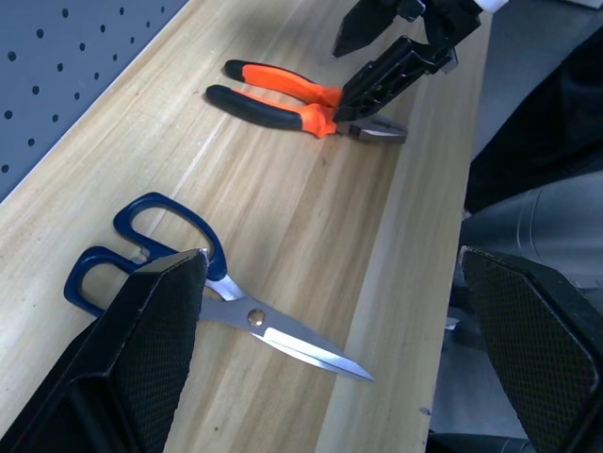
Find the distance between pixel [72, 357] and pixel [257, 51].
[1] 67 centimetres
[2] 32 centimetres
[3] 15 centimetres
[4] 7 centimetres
2
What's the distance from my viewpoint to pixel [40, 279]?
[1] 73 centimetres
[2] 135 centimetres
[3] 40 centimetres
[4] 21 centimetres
4
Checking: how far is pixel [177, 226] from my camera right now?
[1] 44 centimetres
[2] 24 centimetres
2
